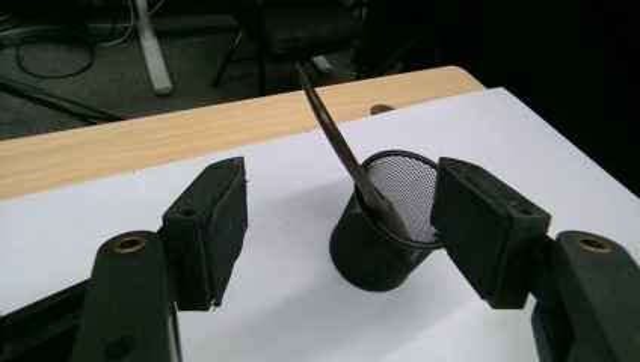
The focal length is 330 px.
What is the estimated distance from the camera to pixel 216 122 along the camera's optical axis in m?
0.416

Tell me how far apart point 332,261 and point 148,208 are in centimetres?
17.9

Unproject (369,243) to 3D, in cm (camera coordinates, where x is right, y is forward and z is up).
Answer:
(3.7, 24.8, -4.7)

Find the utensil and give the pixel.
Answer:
(325, 125)

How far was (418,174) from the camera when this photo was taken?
0.915ft

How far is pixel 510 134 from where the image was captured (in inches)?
19.35

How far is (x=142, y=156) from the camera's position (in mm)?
365

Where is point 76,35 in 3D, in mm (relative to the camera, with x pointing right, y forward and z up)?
(-1078, 1437, 646)

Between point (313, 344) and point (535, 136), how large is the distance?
0.461m

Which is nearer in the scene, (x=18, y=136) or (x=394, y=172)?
(x=394, y=172)

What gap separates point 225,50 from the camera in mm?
1585

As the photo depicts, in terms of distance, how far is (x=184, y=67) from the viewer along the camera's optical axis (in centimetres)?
144.8

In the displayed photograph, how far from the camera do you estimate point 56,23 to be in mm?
1398

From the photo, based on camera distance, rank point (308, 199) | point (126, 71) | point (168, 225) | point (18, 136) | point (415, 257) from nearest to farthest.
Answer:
1. point (168, 225)
2. point (415, 257)
3. point (308, 199)
4. point (18, 136)
5. point (126, 71)

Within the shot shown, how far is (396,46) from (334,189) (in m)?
1.314

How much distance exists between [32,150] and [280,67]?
4.373ft

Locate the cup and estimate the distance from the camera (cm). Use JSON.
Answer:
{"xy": [382, 242], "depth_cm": 23.6}

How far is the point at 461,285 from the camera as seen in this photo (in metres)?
0.320

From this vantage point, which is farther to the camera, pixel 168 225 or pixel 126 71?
pixel 126 71
